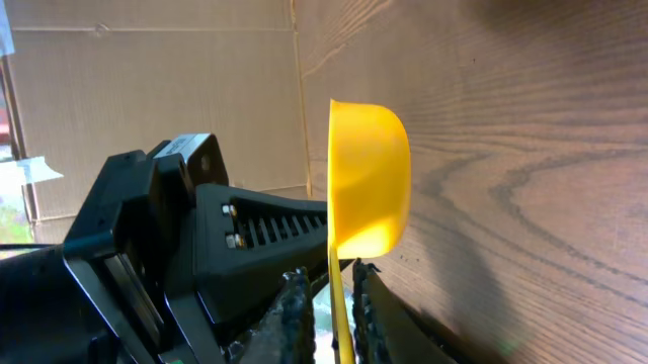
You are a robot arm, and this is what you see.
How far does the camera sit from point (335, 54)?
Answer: 58.6 cm
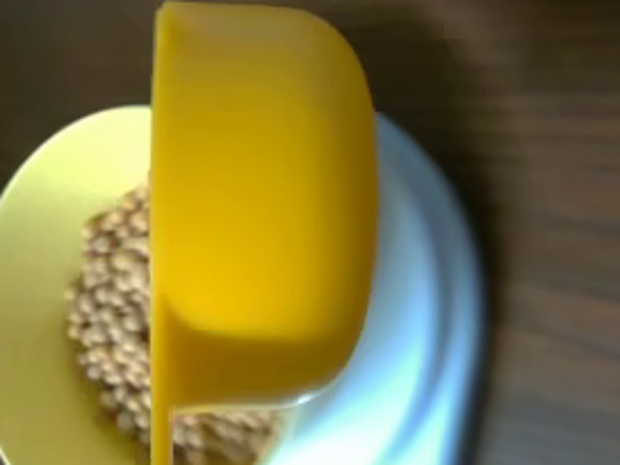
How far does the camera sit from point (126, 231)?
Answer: 23.7 cm
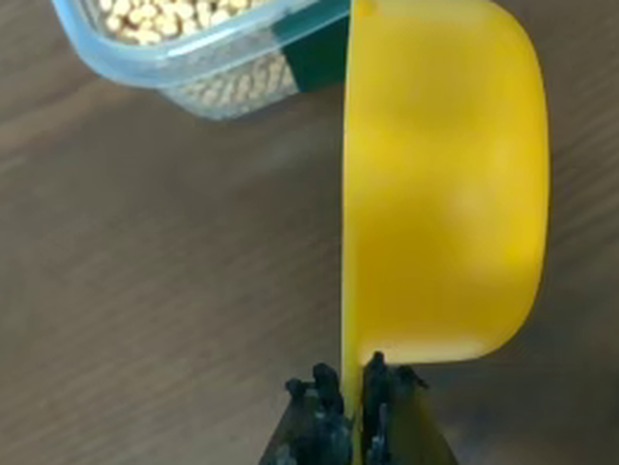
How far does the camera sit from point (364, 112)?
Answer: 10.3 cm
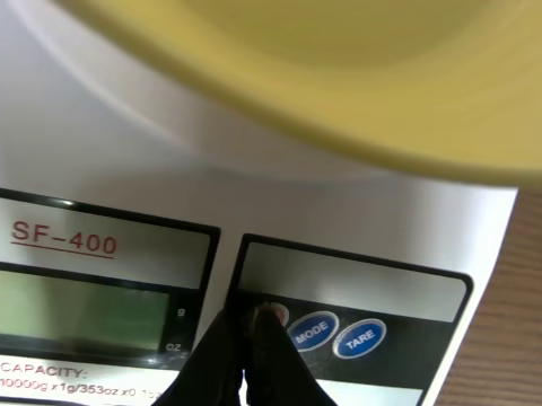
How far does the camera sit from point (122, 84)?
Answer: 7.4 cm
